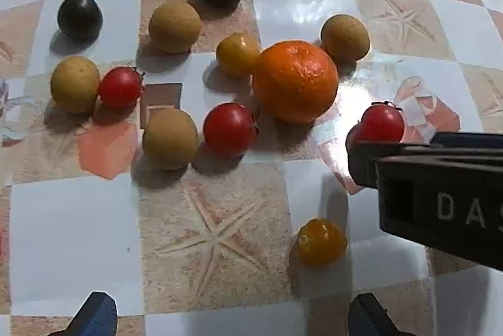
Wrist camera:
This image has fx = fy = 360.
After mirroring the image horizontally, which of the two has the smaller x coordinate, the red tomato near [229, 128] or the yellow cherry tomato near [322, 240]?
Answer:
the yellow cherry tomato
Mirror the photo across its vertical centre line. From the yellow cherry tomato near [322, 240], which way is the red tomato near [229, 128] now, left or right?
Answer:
right
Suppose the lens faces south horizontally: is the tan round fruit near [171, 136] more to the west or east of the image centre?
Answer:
east
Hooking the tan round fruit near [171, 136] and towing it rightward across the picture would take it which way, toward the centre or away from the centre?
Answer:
toward the centre
